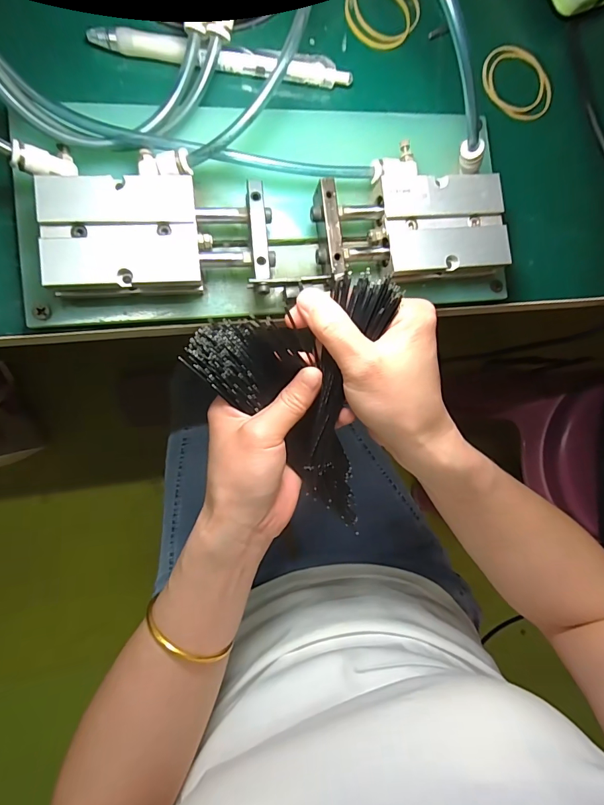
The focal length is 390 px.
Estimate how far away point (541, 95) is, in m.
0.265
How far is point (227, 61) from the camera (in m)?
0.223
